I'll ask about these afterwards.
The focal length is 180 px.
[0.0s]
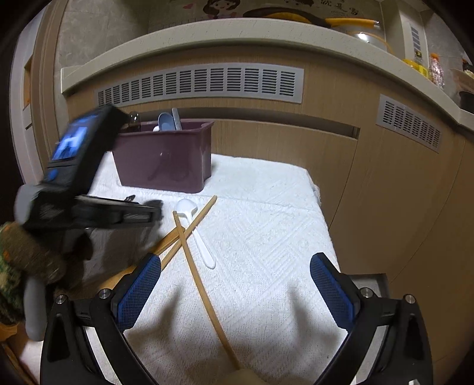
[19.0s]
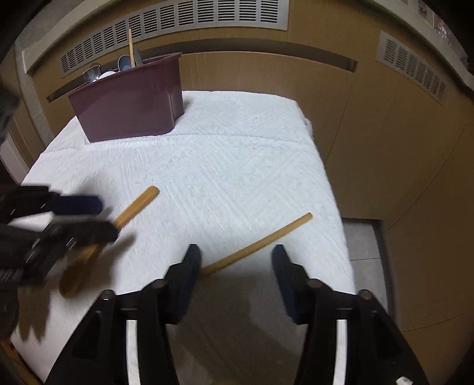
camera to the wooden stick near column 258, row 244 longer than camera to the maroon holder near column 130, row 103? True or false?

false

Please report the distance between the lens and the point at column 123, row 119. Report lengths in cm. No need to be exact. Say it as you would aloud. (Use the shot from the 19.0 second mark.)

eighteen centimetres

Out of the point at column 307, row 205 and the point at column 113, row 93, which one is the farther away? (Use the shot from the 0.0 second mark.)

the point at column 113, row 93

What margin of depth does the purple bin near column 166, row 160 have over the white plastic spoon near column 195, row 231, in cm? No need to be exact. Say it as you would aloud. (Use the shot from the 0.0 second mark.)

four centimetres

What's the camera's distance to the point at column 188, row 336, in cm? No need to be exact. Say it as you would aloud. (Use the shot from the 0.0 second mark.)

twelve centimetres

